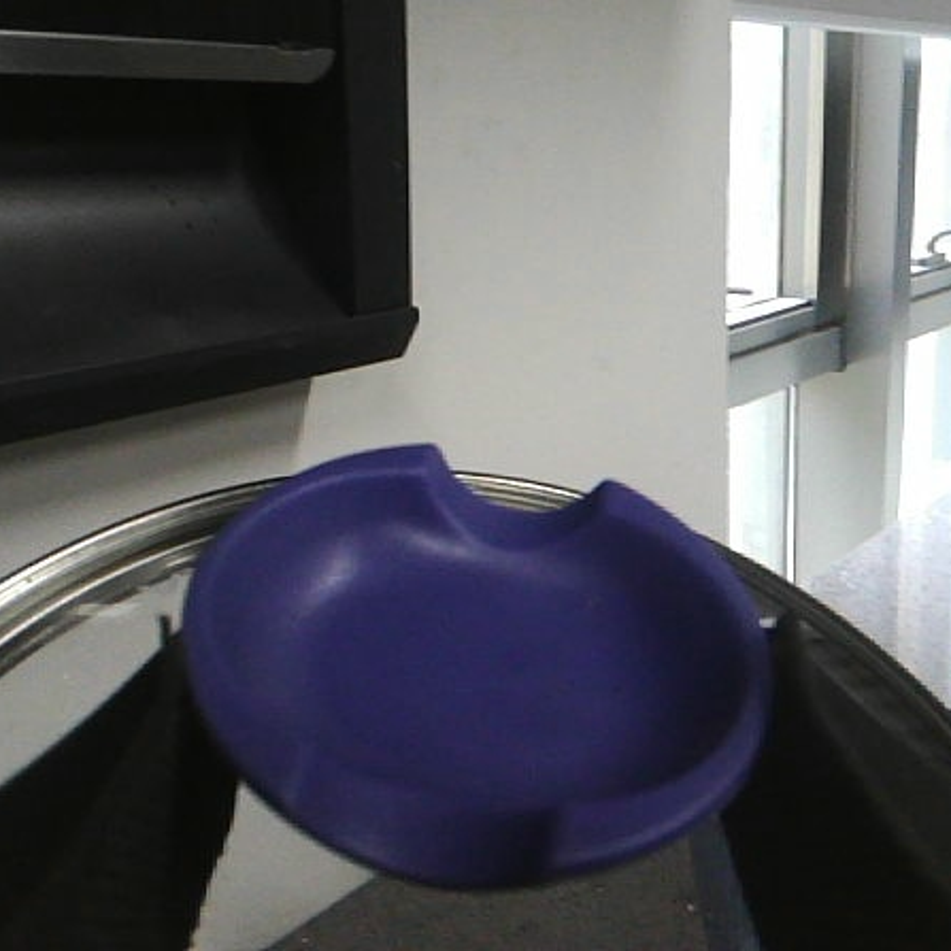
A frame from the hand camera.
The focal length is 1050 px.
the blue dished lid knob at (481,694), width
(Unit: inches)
About 2.3 in
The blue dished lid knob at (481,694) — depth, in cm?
About 11.0 cm
